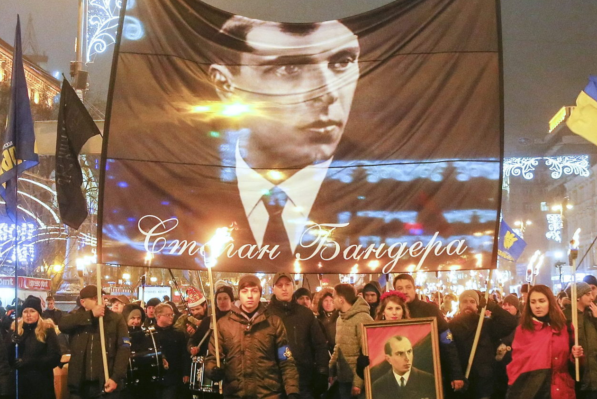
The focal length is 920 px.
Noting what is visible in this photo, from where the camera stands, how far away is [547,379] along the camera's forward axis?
22.5 feet

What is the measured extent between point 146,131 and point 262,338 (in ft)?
5.86

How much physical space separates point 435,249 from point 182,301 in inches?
656

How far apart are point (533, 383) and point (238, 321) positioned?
2316mm

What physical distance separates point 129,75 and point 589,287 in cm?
767

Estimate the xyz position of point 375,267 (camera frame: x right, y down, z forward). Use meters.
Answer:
(0.54, 0.48, 6.40)

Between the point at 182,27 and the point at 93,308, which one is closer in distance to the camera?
the point at 182,27

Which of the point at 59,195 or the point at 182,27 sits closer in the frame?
the point at 182,27

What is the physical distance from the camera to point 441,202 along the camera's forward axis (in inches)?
258

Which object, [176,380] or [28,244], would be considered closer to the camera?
[176,380]

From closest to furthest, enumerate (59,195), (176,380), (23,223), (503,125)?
1. (503,125)
2. (59,195)
3. (176,380)
4. (23,223)

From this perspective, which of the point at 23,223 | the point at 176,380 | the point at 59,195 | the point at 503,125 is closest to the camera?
the point at 503,125

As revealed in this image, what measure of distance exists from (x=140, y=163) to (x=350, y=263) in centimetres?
168

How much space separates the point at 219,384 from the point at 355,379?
4.84ft

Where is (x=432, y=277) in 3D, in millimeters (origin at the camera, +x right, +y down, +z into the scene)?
(11284, 6514, 76398)

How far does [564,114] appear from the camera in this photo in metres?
8.53

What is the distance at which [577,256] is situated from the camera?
12.7 metres

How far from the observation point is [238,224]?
6.62 metres

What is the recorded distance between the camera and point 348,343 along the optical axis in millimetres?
8590

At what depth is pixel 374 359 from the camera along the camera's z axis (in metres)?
7.49

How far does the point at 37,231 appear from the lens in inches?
1697

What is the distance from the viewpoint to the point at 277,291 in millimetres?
8225

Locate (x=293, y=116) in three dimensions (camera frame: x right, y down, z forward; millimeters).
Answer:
(-35, -621, 6921)
